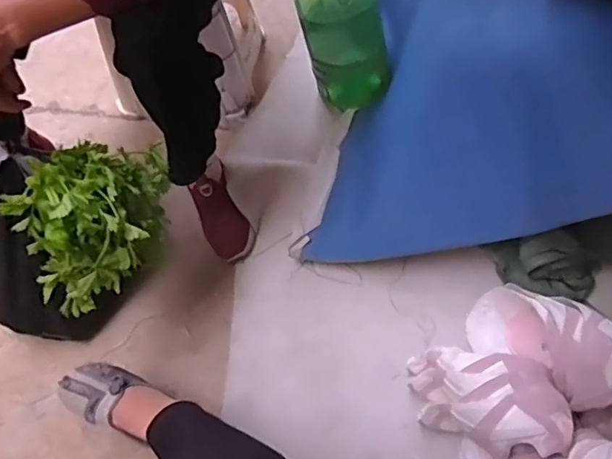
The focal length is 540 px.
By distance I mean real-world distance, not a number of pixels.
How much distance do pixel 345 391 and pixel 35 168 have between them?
550mm

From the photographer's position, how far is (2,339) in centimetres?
97.6

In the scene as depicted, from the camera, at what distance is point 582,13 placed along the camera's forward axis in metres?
0.843

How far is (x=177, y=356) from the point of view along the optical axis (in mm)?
956

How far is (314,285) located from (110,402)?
369mm

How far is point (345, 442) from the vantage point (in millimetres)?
811

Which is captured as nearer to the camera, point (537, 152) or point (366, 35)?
point (537, 152)

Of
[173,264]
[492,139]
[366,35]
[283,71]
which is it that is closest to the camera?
[492,139]

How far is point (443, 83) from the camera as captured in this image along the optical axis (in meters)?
0.952

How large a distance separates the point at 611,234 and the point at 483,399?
349mm

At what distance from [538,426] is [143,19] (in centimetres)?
71.7

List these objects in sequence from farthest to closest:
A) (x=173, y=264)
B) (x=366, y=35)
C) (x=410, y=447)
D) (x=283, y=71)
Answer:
(x=283, y=71) → (x=366, y=35) → (x=173, y=264) → (x=410, y=447)

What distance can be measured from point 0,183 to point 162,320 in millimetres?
330

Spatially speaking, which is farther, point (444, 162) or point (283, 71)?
point (283, 71)

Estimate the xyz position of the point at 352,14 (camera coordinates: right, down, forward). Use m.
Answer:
(0.090, -0.399, 1.034)

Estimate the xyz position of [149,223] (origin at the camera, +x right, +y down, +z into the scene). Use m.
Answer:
(-0.223, -0.007, 0.808)

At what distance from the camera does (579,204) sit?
32.42 inches

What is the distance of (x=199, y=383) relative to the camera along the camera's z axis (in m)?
0.924

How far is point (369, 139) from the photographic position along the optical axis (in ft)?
3.409

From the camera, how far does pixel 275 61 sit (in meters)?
1.321

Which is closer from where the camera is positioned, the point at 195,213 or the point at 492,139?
the point at 492,139

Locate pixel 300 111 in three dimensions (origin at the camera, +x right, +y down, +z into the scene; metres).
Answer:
(-0.008, -0.255, 1.207)

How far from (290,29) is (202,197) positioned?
1.861 feet
